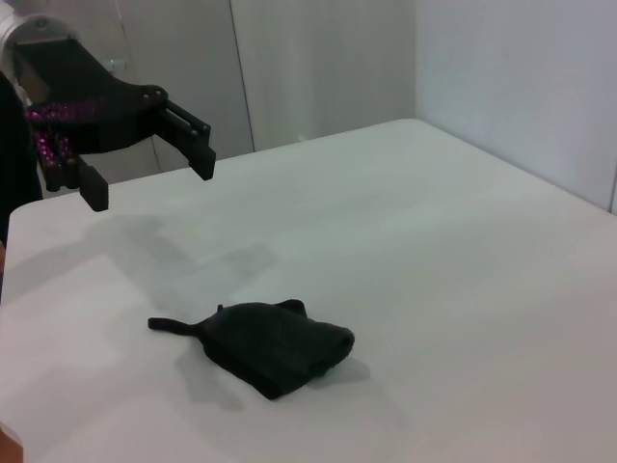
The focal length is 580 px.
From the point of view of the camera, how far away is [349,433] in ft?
1.248

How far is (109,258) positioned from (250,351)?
0.252 m

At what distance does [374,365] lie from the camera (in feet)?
1.426

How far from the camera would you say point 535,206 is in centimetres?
63.1

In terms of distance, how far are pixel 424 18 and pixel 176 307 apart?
560mm

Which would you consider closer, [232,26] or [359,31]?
[359,31]

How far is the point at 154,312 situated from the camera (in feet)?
1.706

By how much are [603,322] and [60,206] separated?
61.2cm

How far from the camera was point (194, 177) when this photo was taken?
30.41 inches

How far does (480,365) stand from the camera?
1.405 ft

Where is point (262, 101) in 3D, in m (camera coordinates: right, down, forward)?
(-0.179, -0.453, 2.010)

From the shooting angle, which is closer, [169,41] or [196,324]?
[196,324]

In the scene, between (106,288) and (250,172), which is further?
(250,172)

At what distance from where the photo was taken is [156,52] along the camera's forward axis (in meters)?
1.940

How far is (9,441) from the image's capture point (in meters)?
0.403

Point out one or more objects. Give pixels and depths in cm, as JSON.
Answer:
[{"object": "rag", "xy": [274, 347], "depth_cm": 41.9}]

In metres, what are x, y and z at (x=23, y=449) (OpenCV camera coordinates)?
(-0.196, 0.145, 0.396)

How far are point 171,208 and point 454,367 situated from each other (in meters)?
0.407
